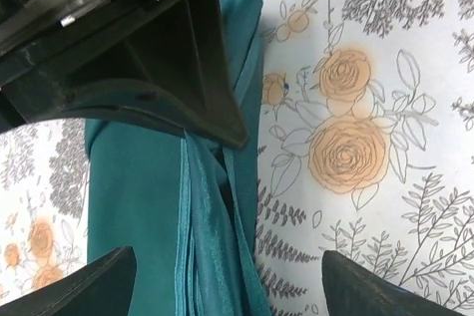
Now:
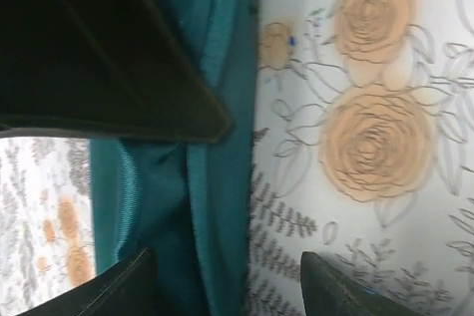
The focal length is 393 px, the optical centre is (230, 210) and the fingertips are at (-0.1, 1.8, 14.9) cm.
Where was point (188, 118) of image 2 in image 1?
[229, 124]
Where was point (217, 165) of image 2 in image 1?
[239, 168]
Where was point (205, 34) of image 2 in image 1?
[239, 72]
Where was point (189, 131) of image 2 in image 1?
[230, 133]
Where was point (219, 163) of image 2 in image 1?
[240, 167]
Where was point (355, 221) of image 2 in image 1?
[336, 208]
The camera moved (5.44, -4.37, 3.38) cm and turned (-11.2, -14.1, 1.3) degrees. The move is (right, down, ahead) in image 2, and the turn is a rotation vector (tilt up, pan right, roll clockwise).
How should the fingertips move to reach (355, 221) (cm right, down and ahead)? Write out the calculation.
Match in image 1: (336, 208)
Lens distortion: small
Without the rotation = (336, 208) rotated by (11.2, 14.1, -1.3) degrees = (453, 121)
Parallax in y = 121 − 221 = -100 px
Pixels from centre = 121 − 210 = -89 px
Depth = (focal length × move down − pixels from centre × move ahead) / parallax = (393 × (-4.37) − (-89) × 3.38) / (-100) = (-1717.41 − (-300.82)) / (-100) = -1416.59 / (-100) = 14.2 cm
Right of the camera = (x − centre x) × depth / focal length = (355 − 230) × 14.2 / 393 = 4.5 cm
Down from the camera = (y − centre y) × depth / focal length = (221 − 210) × 14.2 / 393 = 0.4 cm
Offset = (right, down, depth) − fingertips = (4.5, 0.4, 14.2) − (-0.1, 1.8, 14.9) = (4.6, -1.4, -0.7) cm
Would closing now pinch that exact spot? maybe
